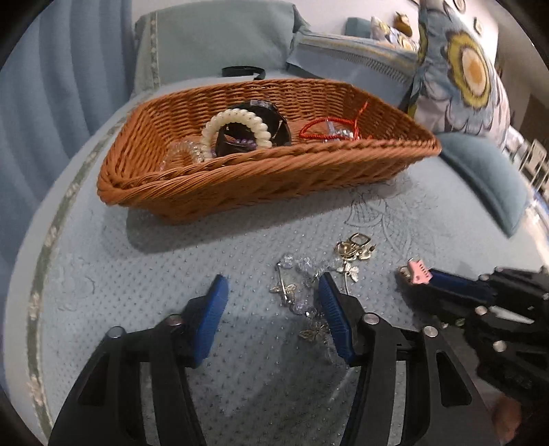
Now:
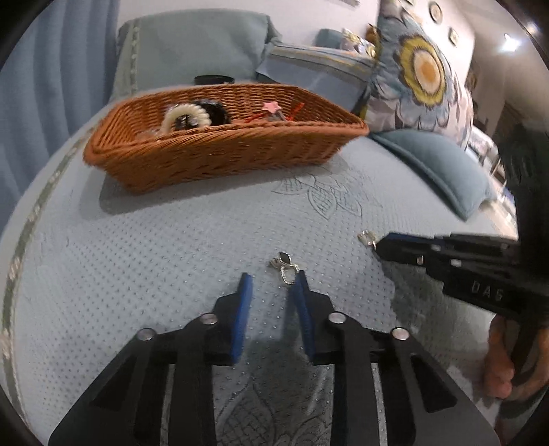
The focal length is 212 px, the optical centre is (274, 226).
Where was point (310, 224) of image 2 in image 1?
[389, 268]
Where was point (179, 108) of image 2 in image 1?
[224, 115]
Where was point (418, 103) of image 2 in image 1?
[466, 105]
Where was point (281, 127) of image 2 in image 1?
[365, 150]
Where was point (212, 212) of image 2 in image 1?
[277, 255]
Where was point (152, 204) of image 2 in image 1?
[197, 241]
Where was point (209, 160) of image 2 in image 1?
[271, 186]
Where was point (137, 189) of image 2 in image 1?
[175, 220]
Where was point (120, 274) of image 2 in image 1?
hidden
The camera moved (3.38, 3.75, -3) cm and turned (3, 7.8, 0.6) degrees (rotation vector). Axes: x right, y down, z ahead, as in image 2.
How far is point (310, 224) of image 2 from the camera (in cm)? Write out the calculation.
In image 1: (389, 268)
Lens distortion: too large to triangulate
Estimated depth ≈ 16.9 cm
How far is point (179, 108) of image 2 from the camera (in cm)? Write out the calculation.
In image 1: (224, 115)
Lens distortion: too large to triangulate
Estimated depth ≈ 15.4 cm
